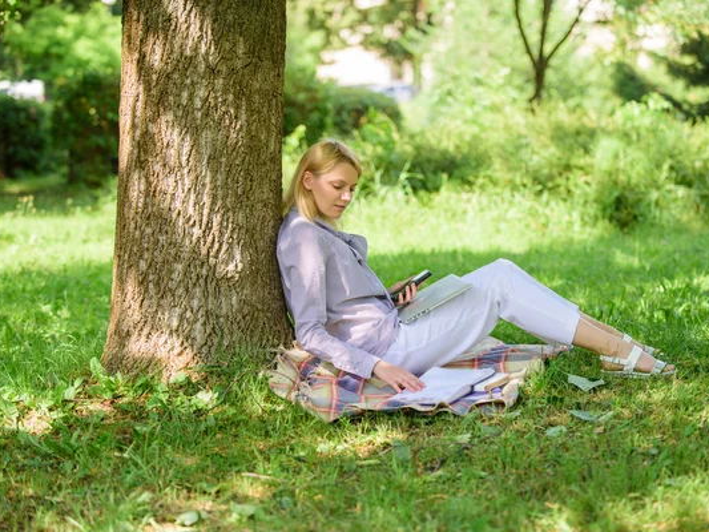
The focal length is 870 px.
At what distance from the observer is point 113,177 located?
13.2 m

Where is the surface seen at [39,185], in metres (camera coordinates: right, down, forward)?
(-5.84, -1.49, 16.18)

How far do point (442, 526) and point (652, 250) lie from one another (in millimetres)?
5546

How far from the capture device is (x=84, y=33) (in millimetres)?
21177

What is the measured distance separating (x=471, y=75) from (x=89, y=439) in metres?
9.99

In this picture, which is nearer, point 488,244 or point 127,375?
point 127,375

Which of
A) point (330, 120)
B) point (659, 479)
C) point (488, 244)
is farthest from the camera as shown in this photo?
point (330, 120)

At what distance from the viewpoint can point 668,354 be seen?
172 inches

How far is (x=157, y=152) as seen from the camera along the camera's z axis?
3.88 m

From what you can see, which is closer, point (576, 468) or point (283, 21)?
point (576, 468)

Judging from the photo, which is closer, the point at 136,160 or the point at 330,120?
the point at 136,160

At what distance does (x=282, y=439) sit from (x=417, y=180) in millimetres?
6961

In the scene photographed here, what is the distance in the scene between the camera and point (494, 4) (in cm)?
2204

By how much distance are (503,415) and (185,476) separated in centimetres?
133

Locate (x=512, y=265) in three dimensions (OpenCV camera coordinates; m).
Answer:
(0.74, 0.00, 4.03)

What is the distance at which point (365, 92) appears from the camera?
17.6 metres

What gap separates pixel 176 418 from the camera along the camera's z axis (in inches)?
142

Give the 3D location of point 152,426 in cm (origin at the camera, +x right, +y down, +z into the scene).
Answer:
(-81, 65, 351)

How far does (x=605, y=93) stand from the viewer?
19.4 metres

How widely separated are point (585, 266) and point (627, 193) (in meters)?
2.51

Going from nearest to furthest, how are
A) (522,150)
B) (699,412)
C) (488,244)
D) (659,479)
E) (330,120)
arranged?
1. (659,479)
2. (699,412)
3. (488,244)
4. (522,150)
5. (330,120)

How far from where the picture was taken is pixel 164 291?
3.93m

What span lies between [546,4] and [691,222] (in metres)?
4.35
